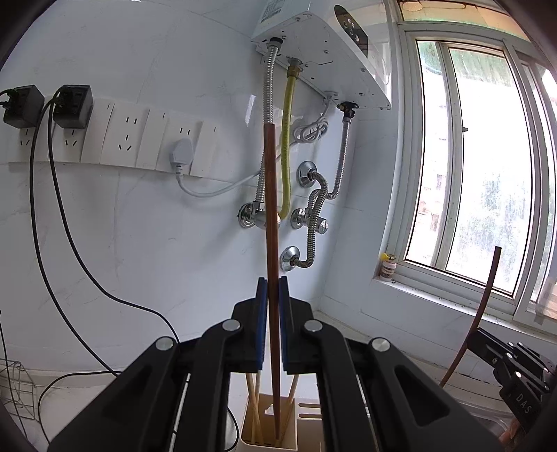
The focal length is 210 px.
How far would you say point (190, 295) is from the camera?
35.8 cm

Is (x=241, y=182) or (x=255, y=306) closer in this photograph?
(x=255, y=306)

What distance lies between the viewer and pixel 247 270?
0.44 m

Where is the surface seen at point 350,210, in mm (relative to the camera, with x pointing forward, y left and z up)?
(634, -232, 71)

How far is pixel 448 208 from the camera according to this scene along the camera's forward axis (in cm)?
49.3

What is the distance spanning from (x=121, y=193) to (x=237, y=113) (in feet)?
0.75

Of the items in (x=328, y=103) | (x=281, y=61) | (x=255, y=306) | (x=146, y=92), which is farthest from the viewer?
(x=328, y=103)

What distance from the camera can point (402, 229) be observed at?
574 mm

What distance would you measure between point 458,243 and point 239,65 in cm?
74.2

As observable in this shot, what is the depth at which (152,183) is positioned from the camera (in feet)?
0.88

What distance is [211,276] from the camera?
0.38 m

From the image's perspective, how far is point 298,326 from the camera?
0.251 feet

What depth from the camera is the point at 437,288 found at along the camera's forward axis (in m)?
0.48

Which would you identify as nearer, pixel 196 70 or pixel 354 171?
pixel 196 70

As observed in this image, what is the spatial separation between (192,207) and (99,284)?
0.655 feet

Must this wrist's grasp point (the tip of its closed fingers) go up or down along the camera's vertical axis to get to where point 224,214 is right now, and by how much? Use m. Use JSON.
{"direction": "up", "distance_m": 0.068}

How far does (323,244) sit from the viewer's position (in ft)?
2.02

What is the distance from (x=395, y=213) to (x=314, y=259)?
0.29 meters

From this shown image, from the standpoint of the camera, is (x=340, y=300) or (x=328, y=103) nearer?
(x=328, y=103)

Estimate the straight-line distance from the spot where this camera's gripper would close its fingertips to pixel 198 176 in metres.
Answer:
0.25

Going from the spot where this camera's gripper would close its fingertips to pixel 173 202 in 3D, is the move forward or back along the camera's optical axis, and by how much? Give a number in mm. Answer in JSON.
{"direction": "forward", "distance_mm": 167}

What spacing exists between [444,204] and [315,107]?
47.9cm

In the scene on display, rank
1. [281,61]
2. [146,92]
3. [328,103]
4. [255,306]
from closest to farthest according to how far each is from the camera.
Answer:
[255,306] → [146,92] → [281,61] → [328,103]

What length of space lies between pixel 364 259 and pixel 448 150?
1.514 feet

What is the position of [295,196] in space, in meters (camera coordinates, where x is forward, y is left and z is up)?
(0.479, -0.046, 0.083)

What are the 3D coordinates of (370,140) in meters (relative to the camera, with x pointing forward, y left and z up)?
(0.574, -0.297, 0.288)

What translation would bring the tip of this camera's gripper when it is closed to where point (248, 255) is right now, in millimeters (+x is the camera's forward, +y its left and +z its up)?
(298, 55, -10)
